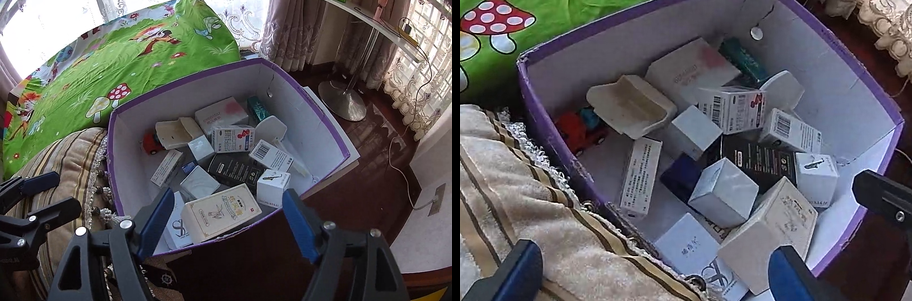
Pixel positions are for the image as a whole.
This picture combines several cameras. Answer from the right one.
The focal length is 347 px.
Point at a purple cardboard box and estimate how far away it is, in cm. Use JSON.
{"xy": [637, 15], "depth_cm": 27.7}
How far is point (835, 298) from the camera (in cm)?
7.7
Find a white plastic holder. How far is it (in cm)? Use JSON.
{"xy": [633, 102], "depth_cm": 32.9}
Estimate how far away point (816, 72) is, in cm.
37.0
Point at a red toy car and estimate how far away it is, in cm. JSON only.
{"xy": [581, 131], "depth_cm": 30.0}
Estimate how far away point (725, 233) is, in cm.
28.3
